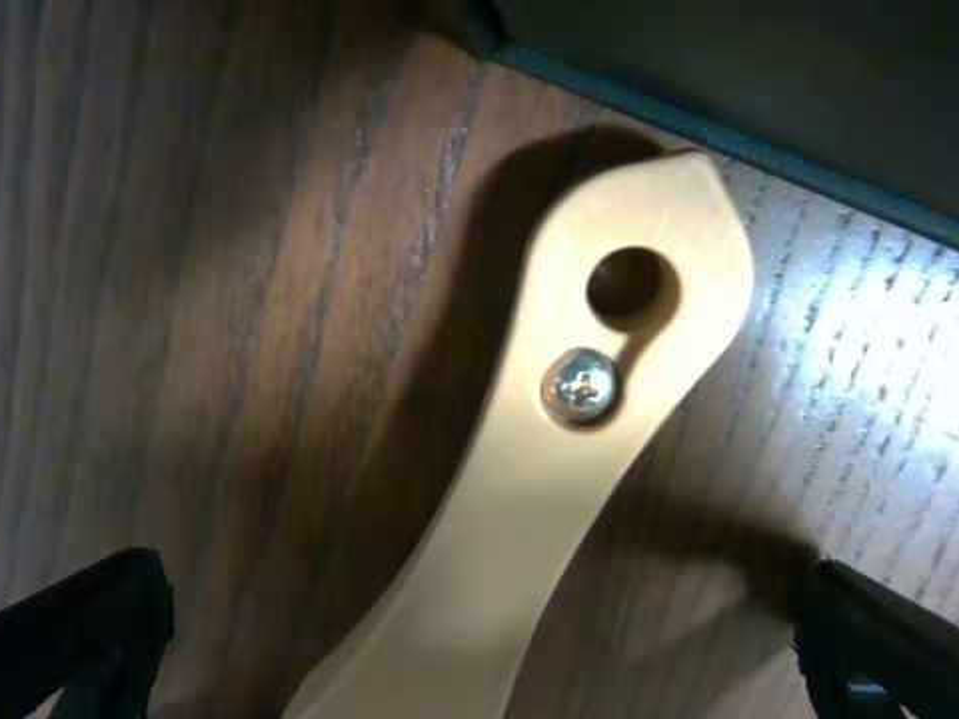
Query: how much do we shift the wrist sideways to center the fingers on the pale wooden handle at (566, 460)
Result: Right: 1.1 cm.
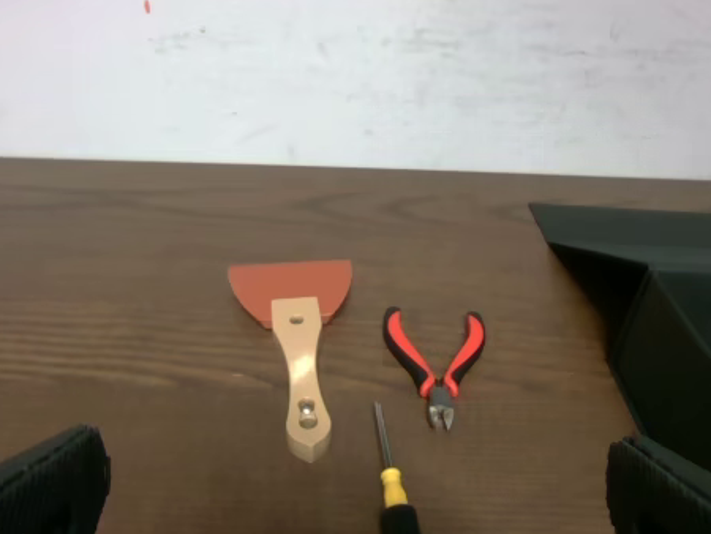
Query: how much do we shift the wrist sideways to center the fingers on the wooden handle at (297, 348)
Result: Left: 4.1 cm.
